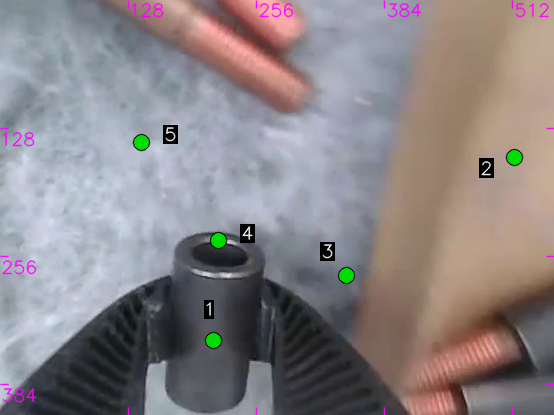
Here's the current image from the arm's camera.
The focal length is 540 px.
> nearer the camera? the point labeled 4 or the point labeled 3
the point labeled 4
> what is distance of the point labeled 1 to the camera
10.9 centimeters
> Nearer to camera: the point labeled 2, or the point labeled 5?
the point labeled 5
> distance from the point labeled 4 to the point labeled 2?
8.1 centimeters
